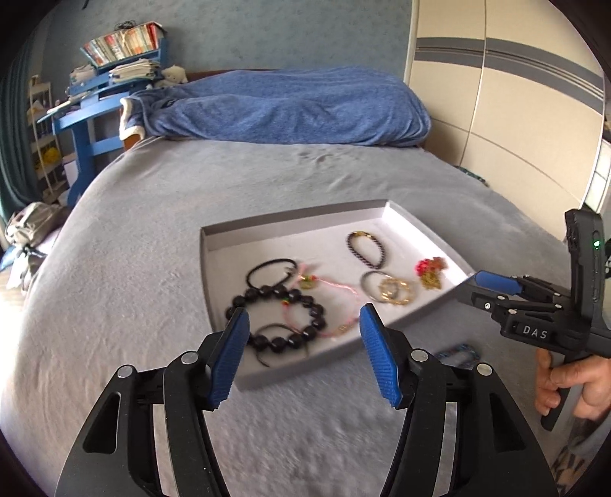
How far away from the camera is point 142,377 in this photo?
63 mm

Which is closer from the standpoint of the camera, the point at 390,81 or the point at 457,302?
the point at 457,302

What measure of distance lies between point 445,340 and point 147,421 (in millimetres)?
254

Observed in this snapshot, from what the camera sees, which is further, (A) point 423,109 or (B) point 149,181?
(A) point 423,109

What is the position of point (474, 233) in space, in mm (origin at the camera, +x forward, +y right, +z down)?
(395, 348, -41)

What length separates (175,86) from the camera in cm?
85.7

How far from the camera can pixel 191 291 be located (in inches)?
9.07

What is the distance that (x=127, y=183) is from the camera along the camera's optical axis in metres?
0.415

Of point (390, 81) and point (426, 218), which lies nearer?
point (426, 218)

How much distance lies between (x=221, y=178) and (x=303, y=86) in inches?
30.56

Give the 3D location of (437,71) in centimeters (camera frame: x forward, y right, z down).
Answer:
(119.1, 100.6, -139.4)

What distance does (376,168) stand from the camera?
0.628 metres

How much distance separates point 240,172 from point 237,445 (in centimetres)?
50.2

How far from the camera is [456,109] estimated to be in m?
1.162

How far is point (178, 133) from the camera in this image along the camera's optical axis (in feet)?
2.408

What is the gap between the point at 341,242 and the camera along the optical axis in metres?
0.319

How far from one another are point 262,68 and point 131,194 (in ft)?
4.738
